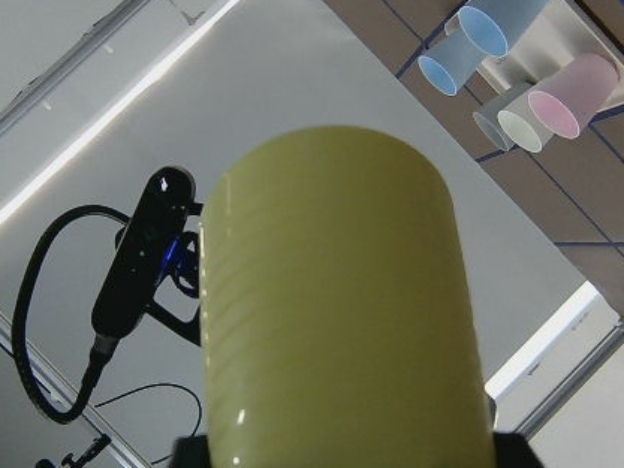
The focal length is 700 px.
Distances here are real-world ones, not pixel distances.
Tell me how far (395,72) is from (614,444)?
1928 mm

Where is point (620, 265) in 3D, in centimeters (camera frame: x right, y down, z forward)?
(56.2, 5.7, 128.3)

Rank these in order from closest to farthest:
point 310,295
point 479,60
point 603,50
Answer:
1. point 310,295
2. point 603,50
3. point 479,60

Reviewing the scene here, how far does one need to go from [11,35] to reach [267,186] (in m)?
2.774

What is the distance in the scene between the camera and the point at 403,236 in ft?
0.494

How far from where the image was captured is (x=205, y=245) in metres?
0.173

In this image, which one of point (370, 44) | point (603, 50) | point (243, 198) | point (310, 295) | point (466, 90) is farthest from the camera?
point (370, 44)

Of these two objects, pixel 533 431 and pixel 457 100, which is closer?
pixel 457 100

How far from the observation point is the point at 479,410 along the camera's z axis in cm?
14.2

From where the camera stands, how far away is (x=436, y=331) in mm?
142

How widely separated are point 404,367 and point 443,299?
2.1 cm

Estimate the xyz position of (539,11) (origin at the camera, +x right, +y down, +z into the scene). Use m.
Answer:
(0.264, -0.259, 0.807)

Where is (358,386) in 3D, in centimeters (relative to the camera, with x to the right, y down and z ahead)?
(0.9, 2.8, 13.1)

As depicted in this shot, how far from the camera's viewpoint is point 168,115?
2577 mm

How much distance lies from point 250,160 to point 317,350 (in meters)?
0.053

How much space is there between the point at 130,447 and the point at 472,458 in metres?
1.433

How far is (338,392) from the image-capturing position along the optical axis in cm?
13.0

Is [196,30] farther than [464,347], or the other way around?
[196,30]

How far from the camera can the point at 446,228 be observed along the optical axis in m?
0.166

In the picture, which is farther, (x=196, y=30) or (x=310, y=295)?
(x=196, y=30)

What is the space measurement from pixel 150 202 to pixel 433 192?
38.7 centimetres

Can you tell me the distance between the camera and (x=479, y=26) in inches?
31.90

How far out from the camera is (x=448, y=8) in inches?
40.63
